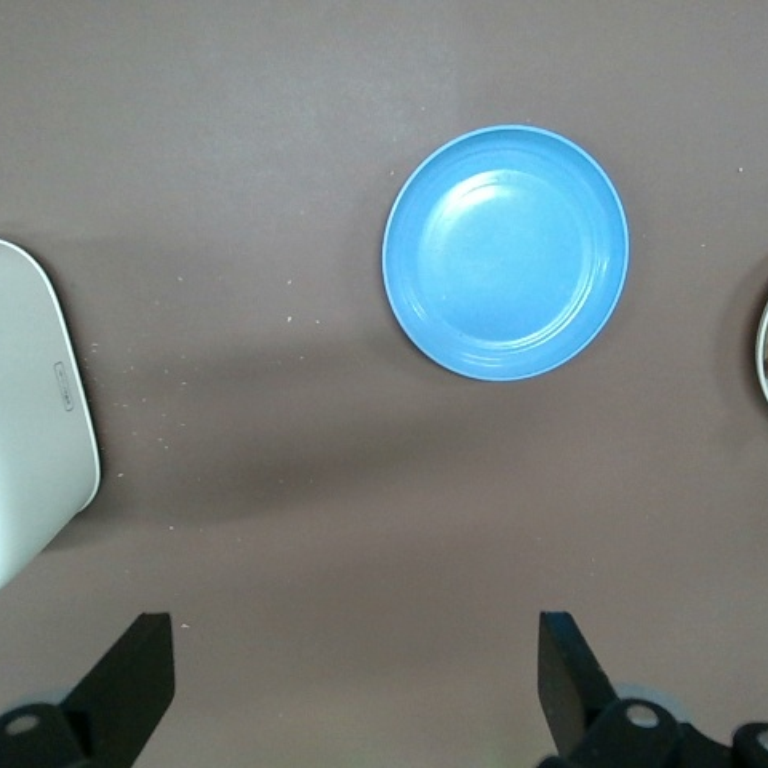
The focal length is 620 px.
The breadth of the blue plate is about 19.9 centimetres.
